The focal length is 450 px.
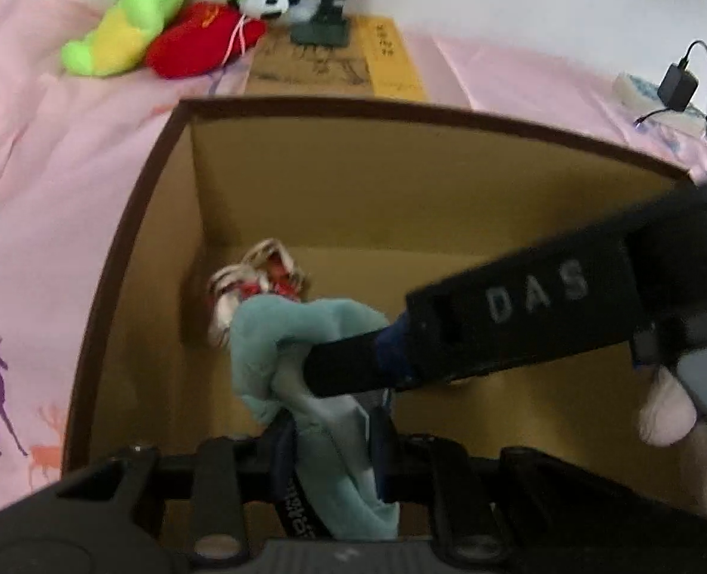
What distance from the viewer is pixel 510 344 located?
7.7 centimetres

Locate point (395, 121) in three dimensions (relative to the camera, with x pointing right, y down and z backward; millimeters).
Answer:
(22, -85, -217)

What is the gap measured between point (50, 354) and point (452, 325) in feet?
0.86

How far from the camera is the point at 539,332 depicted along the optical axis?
72 millimetres

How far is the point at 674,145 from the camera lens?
50.3 cm

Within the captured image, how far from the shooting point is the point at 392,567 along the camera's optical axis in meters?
0.05

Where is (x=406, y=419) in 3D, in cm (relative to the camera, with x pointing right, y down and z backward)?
(2.8, 7.0, -22.6)

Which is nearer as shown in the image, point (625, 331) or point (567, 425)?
point (625, 331)

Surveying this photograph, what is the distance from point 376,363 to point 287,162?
0.480 ft

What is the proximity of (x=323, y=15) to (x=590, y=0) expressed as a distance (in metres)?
0.41

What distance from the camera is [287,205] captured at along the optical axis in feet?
0.84

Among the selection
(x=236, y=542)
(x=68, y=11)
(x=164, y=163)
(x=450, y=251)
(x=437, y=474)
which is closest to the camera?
(x=236, y=542)

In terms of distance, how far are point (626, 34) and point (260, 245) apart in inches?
27.66

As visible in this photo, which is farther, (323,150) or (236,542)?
(323,150)

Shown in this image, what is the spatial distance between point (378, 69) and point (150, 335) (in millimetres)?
392

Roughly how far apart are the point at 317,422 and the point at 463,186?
0.566 ft

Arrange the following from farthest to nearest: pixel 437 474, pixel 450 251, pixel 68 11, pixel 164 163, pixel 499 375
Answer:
pixel 68 11 > pixel 450 251 > pixel 499 375 > pixel 164 163 > pixel 437 474

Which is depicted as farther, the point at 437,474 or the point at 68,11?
the point at 68,11

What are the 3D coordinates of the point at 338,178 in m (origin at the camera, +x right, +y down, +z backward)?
(-0.008, -0.060, -0.242)

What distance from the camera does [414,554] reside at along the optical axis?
0.06 metres

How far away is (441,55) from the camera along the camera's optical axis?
50.4cm

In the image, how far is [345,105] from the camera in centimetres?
20.9

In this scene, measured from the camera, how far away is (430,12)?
1.789ft
